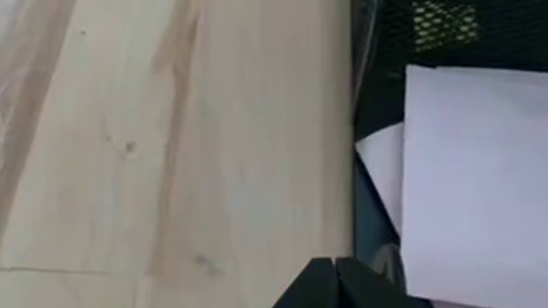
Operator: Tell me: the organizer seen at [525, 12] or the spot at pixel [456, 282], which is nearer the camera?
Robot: the spot at pixel [456, 282]
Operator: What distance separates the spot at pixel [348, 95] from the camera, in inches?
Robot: roughly 7.4 in
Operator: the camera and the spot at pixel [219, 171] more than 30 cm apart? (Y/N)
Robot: N
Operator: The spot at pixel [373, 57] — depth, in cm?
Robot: roughly 18.0 cm
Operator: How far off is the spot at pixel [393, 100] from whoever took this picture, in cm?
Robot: roughly 18.2 cm
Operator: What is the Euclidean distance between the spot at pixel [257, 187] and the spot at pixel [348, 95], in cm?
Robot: roughly 4.8 cm
